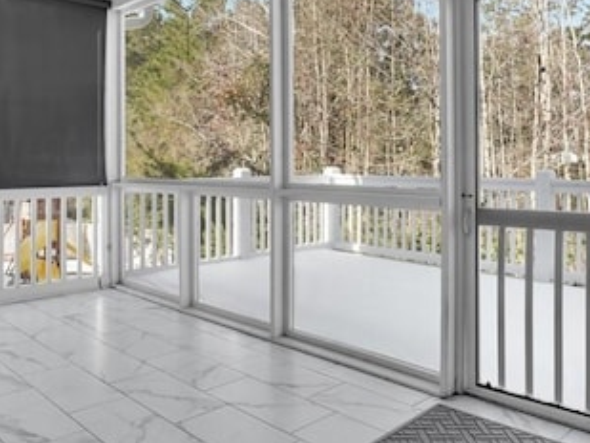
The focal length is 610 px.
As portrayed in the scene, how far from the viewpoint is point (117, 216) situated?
5.47m

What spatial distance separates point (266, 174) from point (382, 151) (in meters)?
1.05

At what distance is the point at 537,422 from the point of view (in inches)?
110

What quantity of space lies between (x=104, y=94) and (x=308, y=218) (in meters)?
2.16

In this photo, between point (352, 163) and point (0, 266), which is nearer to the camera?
point (352, 163)

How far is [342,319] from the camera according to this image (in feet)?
13.6

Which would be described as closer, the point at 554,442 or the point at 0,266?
the point at 554,442

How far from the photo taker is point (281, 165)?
396cm

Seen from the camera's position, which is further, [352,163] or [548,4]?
[352,163]

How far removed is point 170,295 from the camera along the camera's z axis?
5.08 meters

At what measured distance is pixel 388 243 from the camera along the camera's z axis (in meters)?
5.07

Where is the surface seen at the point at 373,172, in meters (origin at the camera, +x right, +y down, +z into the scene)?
(0.46, -0.29, 3.58)

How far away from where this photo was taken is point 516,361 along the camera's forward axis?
10.6ft

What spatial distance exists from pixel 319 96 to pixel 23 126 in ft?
8.53

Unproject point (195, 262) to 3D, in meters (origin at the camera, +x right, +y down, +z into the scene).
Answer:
(-0.79, 0.31, 4.81)

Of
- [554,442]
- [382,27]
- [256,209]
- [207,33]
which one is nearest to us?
[554,442]

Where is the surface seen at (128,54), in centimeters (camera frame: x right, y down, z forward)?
(-152, -153, 538)

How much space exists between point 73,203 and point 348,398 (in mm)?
3380

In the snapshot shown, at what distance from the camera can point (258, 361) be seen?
3.58 metres

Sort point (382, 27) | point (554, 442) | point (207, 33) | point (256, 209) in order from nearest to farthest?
1. point (554, 442)
2. point (382, 27)
3. point (207, 33)
4. point (256, 209)

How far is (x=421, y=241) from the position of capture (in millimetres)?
4744

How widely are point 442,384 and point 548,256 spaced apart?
3.80 ft

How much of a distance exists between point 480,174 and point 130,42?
3638mm
